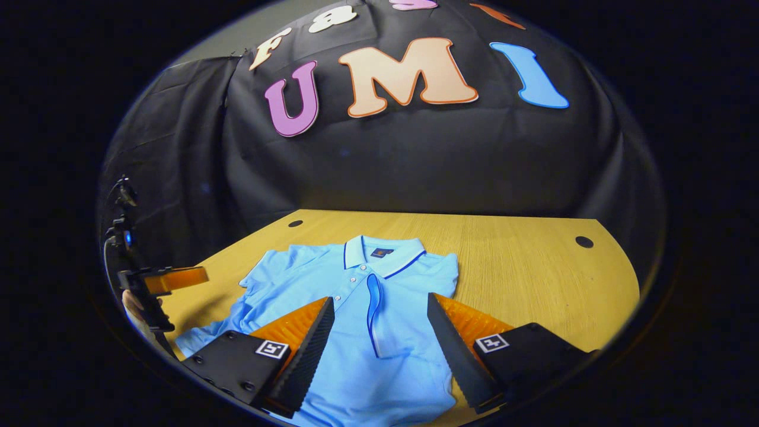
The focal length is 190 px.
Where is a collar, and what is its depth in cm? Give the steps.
Position in the image: (407, 248)
Endpoints: (344, 255), (416, 259)
Size in pixels = √((416 − 344)² + (259 − 255)²) = 72 px
Real size ≈ 14.4 cm
Depth = focal length × real size ÷ size in pixels = 190 × 14.4 ÷ 72 = 38.0 cm
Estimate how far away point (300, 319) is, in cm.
9.9
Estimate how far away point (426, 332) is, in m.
0.181
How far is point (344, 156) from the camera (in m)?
0.559
